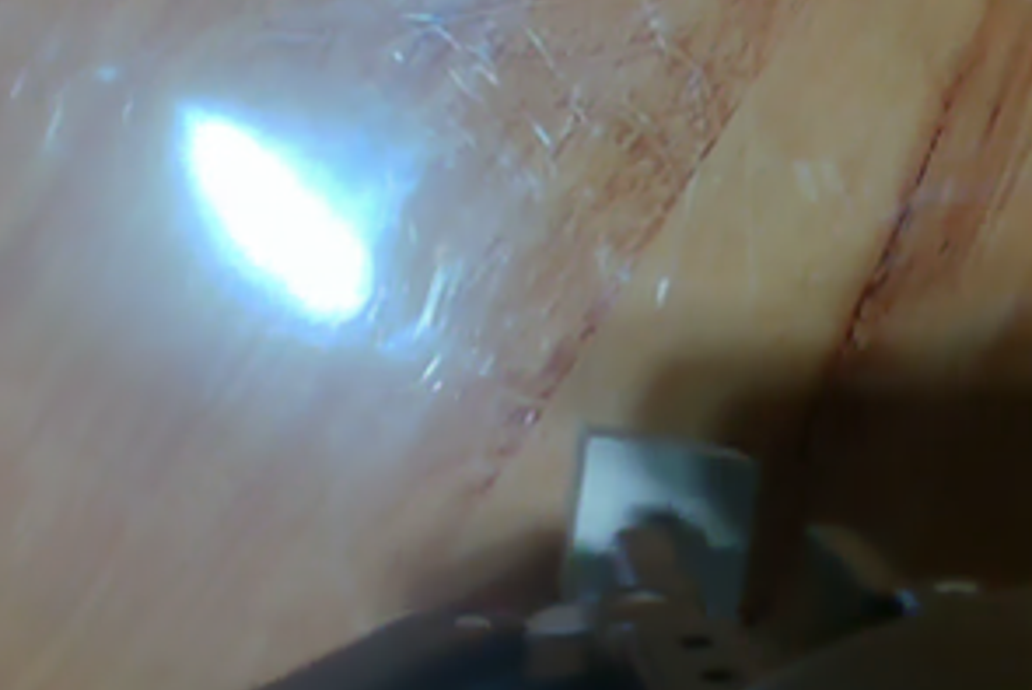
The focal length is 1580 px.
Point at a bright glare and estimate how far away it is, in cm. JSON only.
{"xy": [295, 243], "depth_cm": 30.4}
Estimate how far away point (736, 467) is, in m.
0.272
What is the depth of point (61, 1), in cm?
30.6
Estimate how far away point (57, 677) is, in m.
0.300
